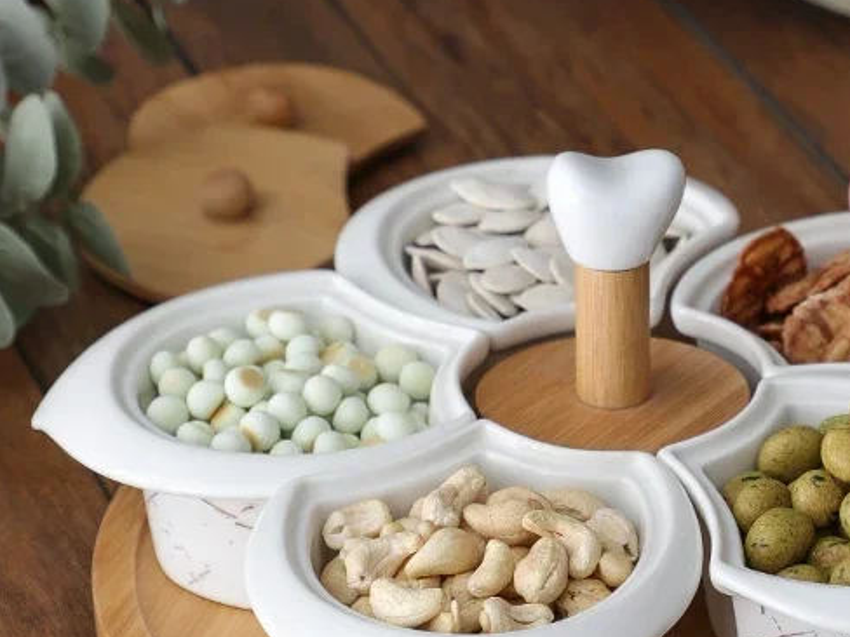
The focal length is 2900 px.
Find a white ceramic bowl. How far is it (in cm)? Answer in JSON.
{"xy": [218, 479], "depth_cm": 80.3}
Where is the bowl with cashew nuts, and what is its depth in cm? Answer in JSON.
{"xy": [478, 603], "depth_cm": 76.8}
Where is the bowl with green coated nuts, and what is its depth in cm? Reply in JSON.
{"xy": [253, 406], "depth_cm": 84.7}
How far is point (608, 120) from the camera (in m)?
1.11
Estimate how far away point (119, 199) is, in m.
1.02
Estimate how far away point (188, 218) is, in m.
1.01
